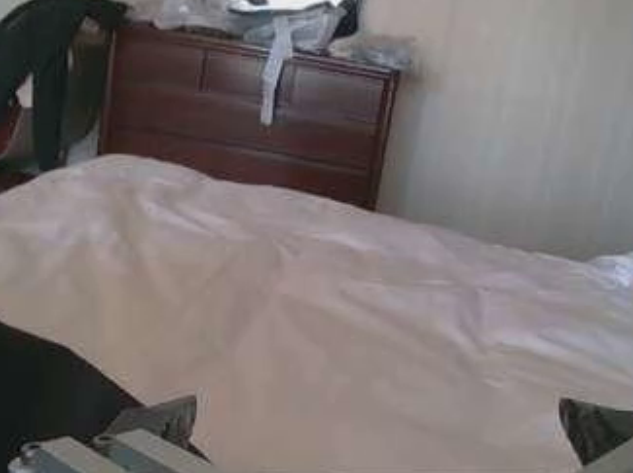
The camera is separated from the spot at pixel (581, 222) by 3.47 m.
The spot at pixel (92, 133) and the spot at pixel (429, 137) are 1.48 m apart.
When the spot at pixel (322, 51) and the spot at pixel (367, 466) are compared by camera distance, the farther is the spot at pixel (322, 51).
